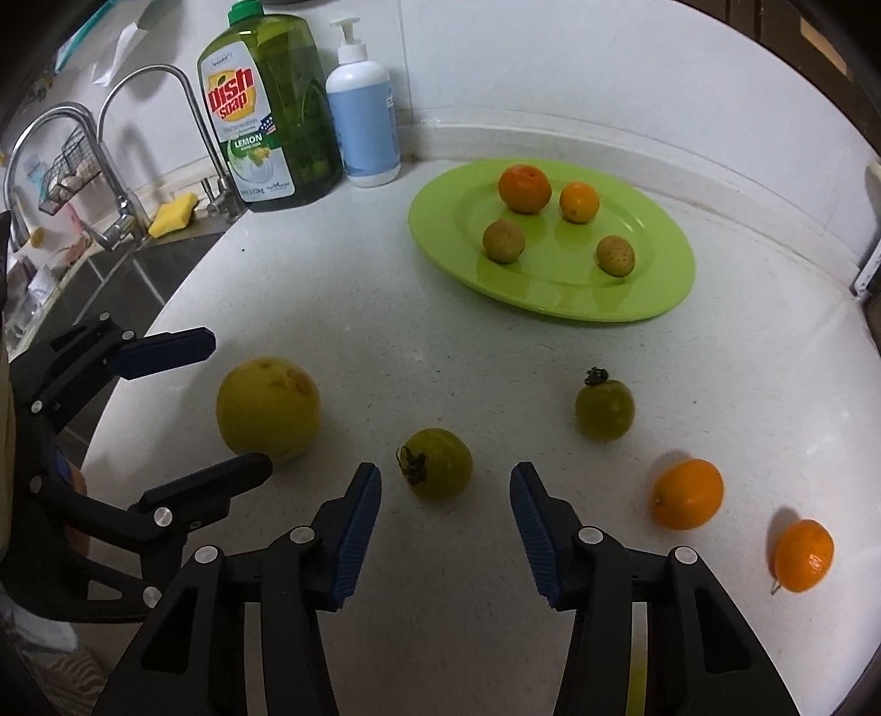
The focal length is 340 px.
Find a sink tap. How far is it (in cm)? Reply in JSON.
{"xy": [224, 202], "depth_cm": 30.5}
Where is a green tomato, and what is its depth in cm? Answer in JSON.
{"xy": [435, 461], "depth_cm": 12.3}
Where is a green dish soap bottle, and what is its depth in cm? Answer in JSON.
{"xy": [289, 120], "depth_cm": 21.5}
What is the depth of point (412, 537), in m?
0.130
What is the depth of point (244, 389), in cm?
12.0
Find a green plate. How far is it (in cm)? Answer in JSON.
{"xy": [555, 279], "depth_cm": 20.0}
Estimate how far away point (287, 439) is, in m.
0.126
